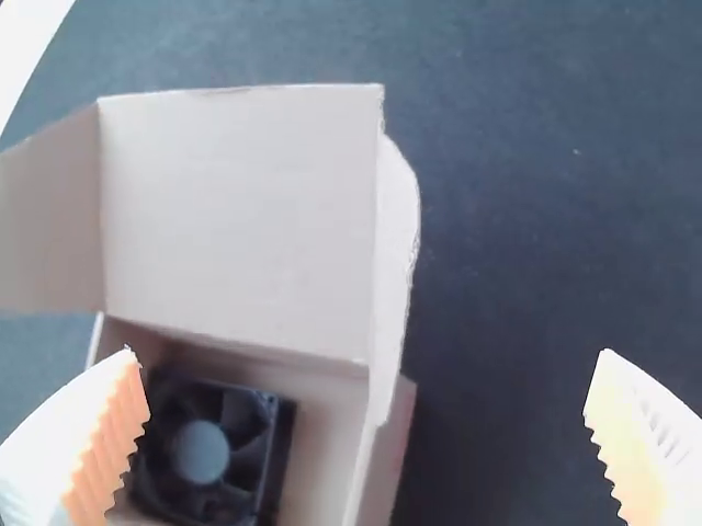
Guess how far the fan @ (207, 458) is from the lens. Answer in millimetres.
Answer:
345
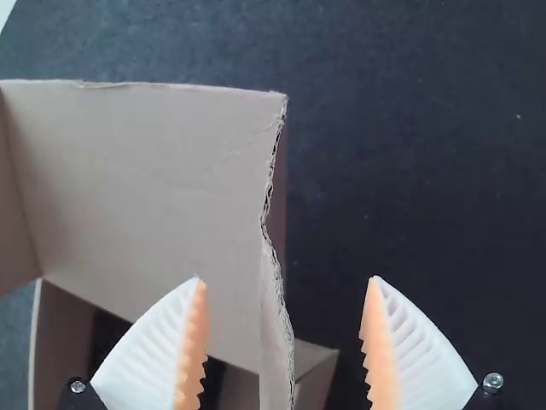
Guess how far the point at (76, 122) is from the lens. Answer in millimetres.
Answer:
181
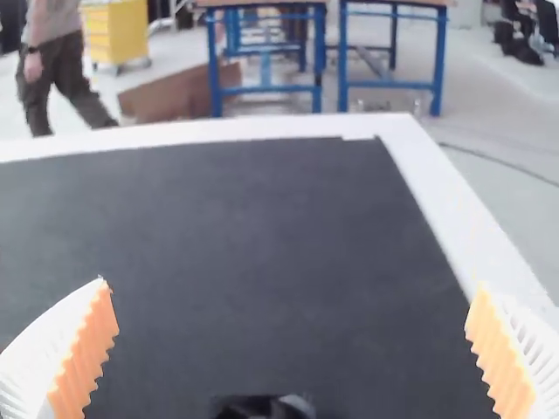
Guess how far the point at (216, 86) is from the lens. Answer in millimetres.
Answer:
2927
